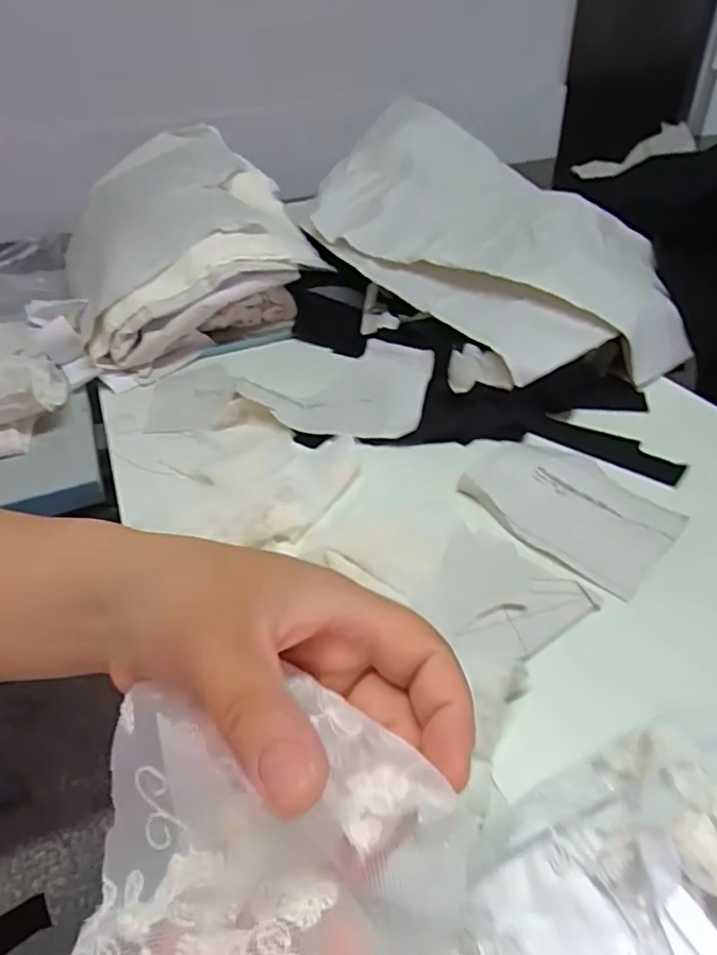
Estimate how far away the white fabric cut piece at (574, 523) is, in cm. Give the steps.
Opposite edges: (485, 458), (658, 561)
Actual size ≈ 15.6 cm
Size in pixels = √((658 − 485)² + (561 − 458)²) = 201 px
Focal length ≈ 590 px
Depth = focal length × actual size / size in pixels = 590 × 15.6 / 201 = 45.8 cm
